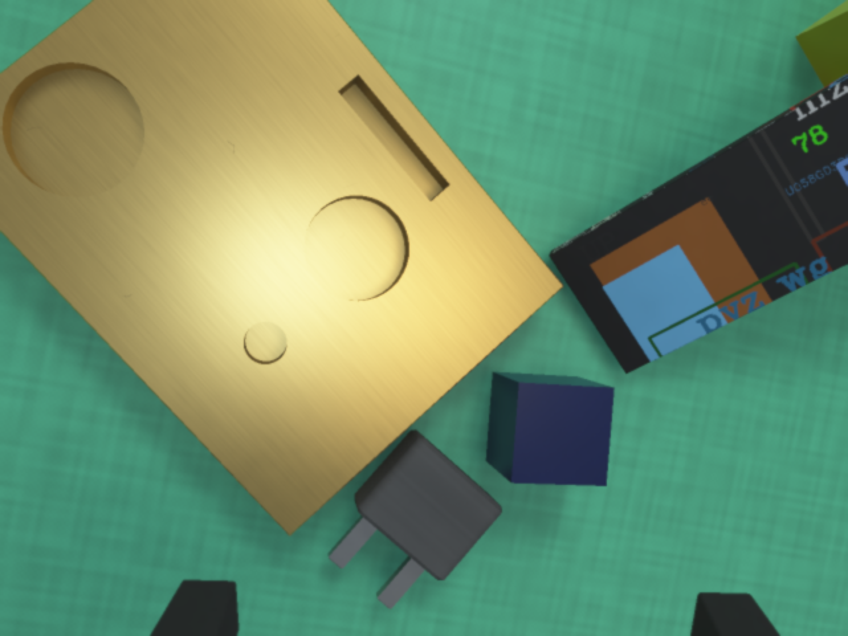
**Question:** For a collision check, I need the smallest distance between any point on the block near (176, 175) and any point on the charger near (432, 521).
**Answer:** 0.5 centimetres

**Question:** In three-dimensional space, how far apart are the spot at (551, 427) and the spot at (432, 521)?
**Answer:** 5.0 centimetres

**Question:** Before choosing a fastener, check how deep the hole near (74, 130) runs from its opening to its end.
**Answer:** 0.7 centimetres

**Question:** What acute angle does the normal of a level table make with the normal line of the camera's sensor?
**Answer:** 10°

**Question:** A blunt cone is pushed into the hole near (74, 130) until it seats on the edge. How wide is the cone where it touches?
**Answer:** 4.0 centimetres

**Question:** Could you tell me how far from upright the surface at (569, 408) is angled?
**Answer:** 90°

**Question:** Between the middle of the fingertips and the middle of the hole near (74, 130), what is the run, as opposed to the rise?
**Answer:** 14.1 centimetres

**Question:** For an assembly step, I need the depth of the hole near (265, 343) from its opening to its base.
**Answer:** 1.1 centimetres

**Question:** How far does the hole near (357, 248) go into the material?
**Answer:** 1.0 centimetres

